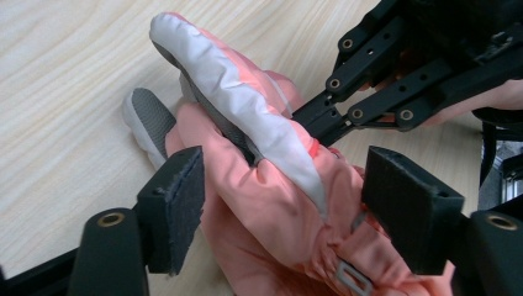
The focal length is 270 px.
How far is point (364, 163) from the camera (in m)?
0.222
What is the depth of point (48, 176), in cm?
15.1
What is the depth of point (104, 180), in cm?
15.9
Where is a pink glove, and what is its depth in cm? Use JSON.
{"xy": [289, 227], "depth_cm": 10.9}
